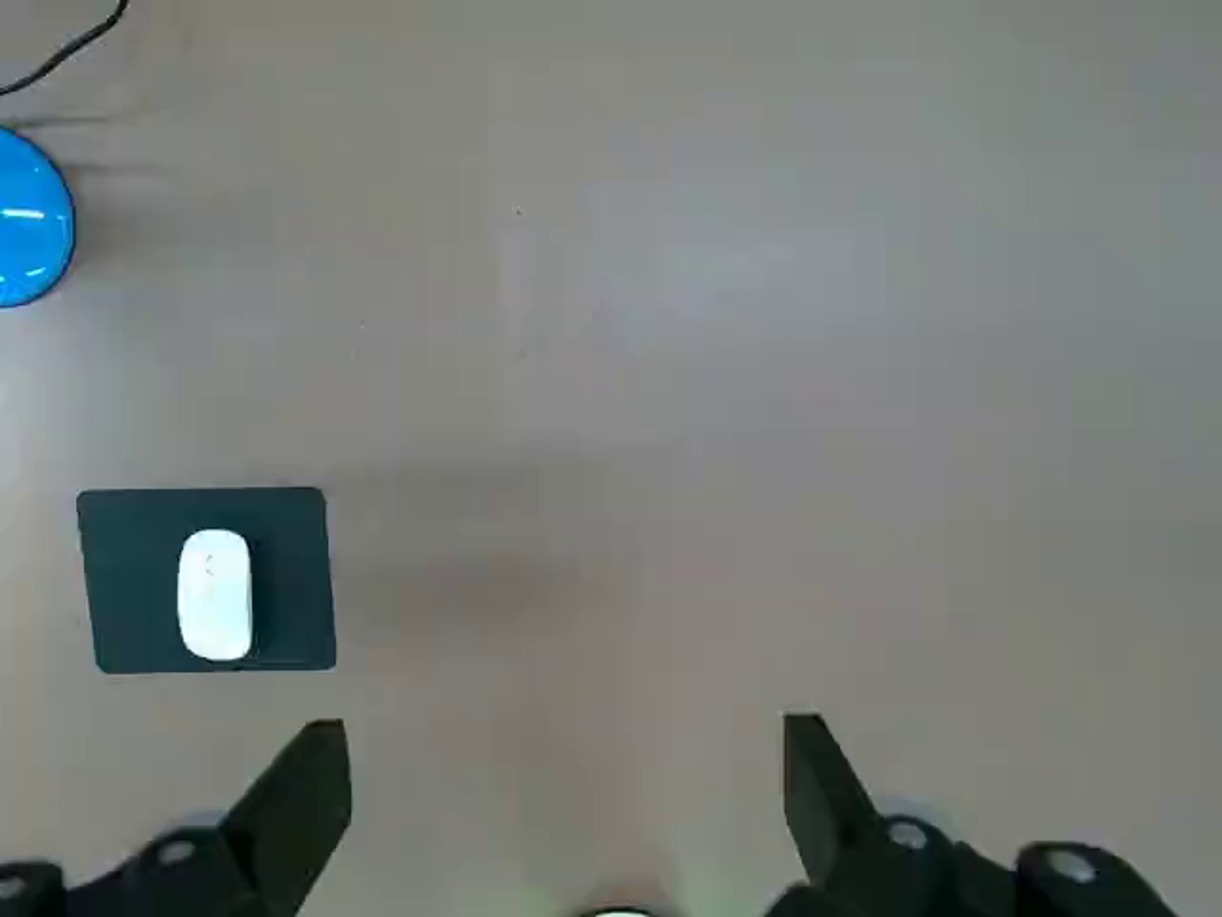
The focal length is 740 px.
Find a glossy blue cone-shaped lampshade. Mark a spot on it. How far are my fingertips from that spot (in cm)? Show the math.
Where the fingertips would meet: pixel (572, 721), depth ≈ 15.6 cm
Glossy blue cone-shaped lampshade: pixel (35, 201), depth ≈ 56.4 cm
Ahead = object depth − fingertip depth = 56.4 − 15.6 = 40.8 cm
Right of the fingertips ≈ -43.6 cm
Down from the fingertips ≈ -25.5 cm
Straight-line distance = √(ahead² + right² + down²) = √(40.8² + (-43.6)² + (-25.5)²) = 64.9 cm
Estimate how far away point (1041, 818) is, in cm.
68.5
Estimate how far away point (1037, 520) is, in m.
0.641
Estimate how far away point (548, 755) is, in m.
0.665
